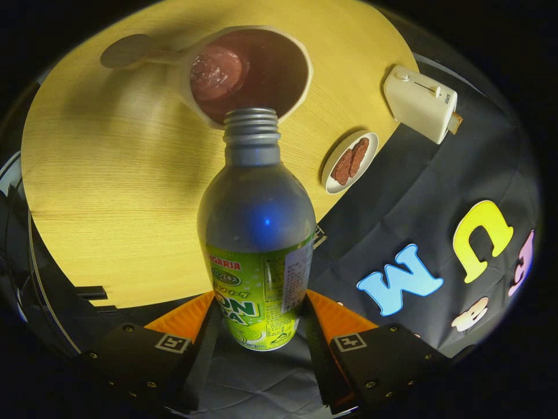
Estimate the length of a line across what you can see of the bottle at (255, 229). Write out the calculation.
Real size: about 5.7 cm
Edge pixels: (201, 243), (315, 214)
Size in the image = sqrt((315 - 201)^2 + (243 - 214)^2) = 118 px
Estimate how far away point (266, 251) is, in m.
0.08
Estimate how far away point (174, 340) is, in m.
0.07
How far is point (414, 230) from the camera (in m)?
0.53
